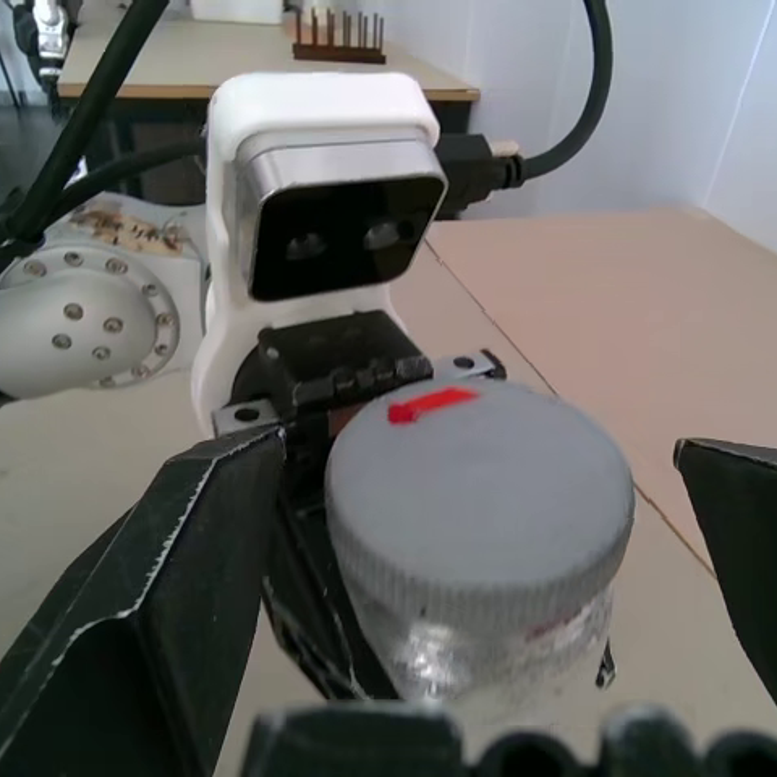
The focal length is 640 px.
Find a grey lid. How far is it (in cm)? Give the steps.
Pixel: (476, 484)
Endpoints: (326, 473), (629, 534)
Apparent span = sqrt((629 - 326)**2 + (534 - 473)**2) = 309 px
Actual span ~ 4.7 cm
Depth = focal length * actual span / apparent span = 640 * 4.7 / 309 = 9.7 cm
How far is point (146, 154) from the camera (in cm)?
15.6
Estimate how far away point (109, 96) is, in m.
0.13
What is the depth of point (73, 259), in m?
0.20
